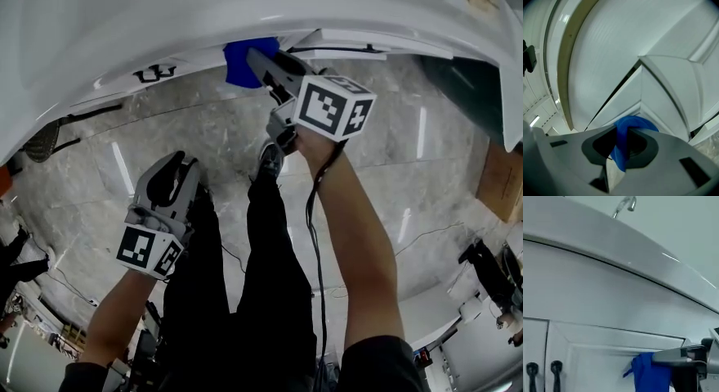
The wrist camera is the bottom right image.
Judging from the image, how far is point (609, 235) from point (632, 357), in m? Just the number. 0.22
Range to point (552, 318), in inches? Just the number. 8
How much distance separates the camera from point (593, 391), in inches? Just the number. 10
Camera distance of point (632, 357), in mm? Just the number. 273
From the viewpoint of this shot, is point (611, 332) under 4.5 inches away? no
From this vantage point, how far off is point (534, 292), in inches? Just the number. 7
